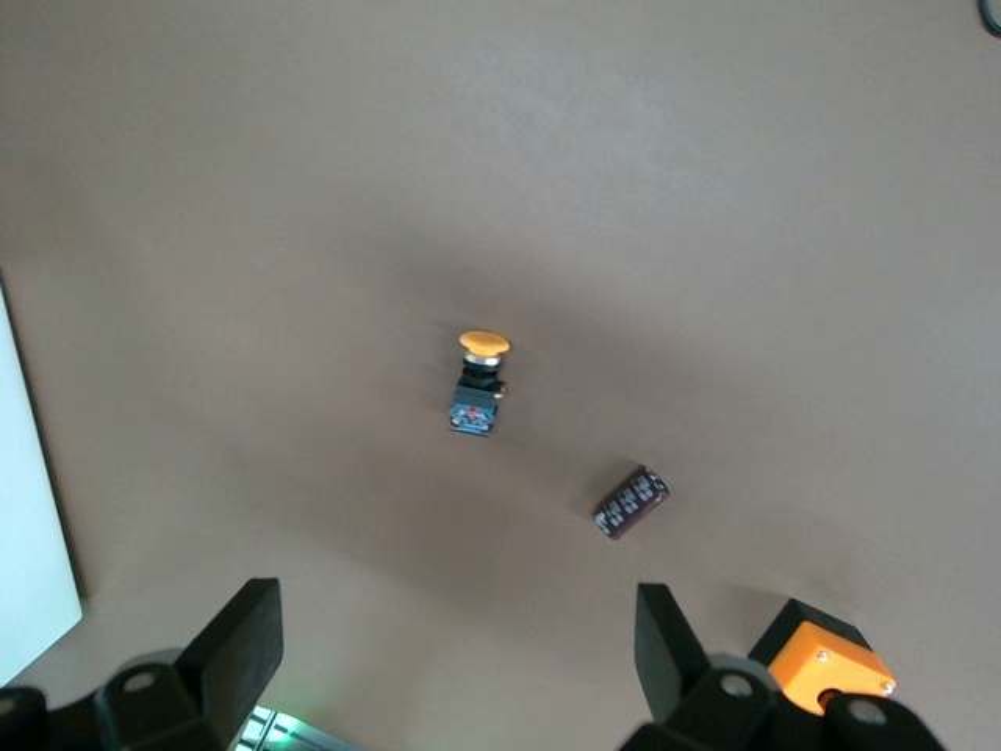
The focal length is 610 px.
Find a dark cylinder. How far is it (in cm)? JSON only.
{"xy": [634, 501], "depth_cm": 49.9}
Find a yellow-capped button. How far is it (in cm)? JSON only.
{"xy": [480, 380], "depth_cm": 48.0}
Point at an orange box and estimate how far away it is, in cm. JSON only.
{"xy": [821, 665], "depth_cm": 47.7}
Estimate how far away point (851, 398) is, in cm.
48.2
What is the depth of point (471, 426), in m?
0.491
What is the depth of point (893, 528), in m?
0.509
